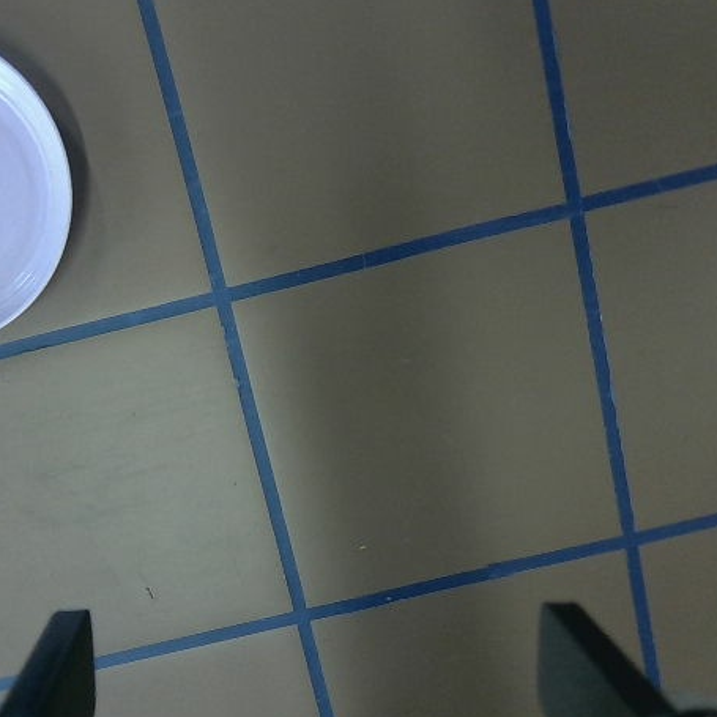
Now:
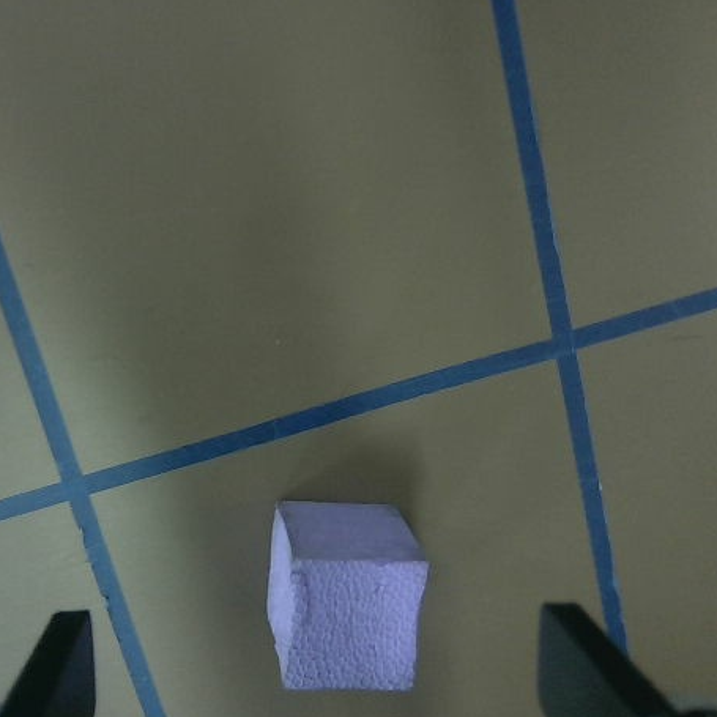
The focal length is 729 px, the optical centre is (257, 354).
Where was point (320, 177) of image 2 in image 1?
[403, 80]
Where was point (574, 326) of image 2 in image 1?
[582, 195]
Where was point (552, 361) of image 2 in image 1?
[566, 220]
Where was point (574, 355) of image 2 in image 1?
[582, 216]
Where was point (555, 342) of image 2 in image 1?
[568, 206]
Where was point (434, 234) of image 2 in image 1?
[482, 123]
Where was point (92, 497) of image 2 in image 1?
[232, 304]
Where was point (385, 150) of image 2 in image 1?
[449, 62]
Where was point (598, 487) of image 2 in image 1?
[599, 318]
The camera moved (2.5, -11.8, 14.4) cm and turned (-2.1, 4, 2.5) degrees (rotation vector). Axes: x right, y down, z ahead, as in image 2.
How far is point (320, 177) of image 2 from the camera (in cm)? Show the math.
In image 1: (403, 80)
Lens distortion: small
With the camera's turn undone = (403, 80) rotated by (2.1, -4, -2.5) degrees = (340, 47)
Disparity in y = 47 - 177 = -130 px
Pixels from centre = 47 - 354 = -307 px
Depth = (focal length * move down - pixels from centre * move ahead) / disparity = (729 * (-11.8) - (-307) * 14.4) / (-130) = (-8602.2 - (-4420.8)) / (-130) = -4181.4 / (-130) = 32.2 cm
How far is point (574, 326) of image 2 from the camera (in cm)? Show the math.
In image 1: (582, 195)
Lens distortion: small
With the camera's turn undone = (582, 195) rotated by (2.1, -4, -2.5) degrees = (518, 159)
Disparity in y = 159 - 326 = -167 px
Pixels from centre = 159 - 354 = -195 px
Depth = (focal length * move down - pixels from centre * move ahead) / disparity = (729 * (-11.8) - (-195) * 14.4) / (-167) = (-8602.2 - (-2808)) / (-167) = -5794.2 / (-167) = 34.7 cm
